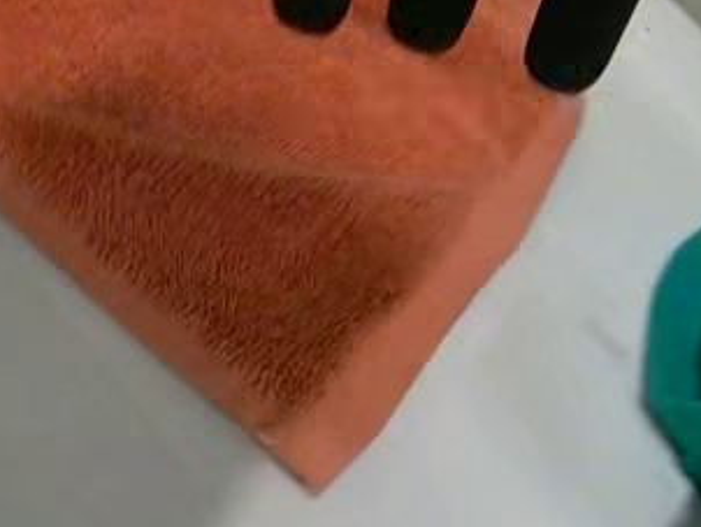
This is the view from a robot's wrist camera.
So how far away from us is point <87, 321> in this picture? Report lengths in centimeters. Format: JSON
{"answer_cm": 18.1}
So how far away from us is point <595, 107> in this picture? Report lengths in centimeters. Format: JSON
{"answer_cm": 41.3}
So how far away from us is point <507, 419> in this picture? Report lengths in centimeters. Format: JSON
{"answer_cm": 24.3}
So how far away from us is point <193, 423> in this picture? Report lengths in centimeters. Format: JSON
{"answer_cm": 18.5}
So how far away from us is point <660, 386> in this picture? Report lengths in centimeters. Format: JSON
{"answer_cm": 29.1}
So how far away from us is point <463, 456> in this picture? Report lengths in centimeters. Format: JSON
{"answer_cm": 22.6}
